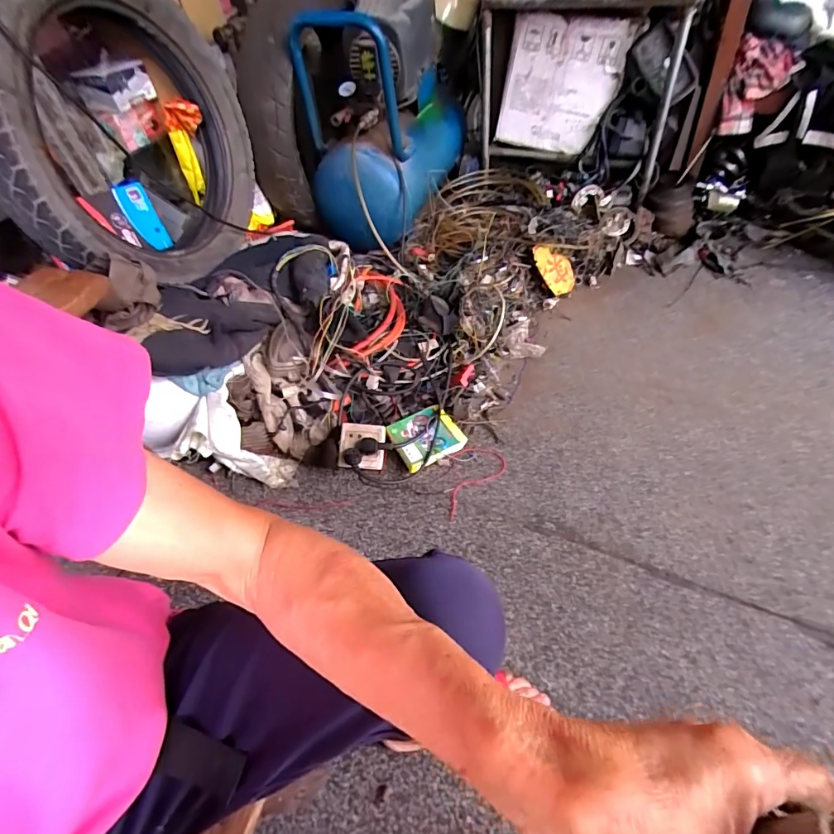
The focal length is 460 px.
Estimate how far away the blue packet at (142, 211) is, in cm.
104.3
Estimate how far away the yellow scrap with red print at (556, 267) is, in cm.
119.1
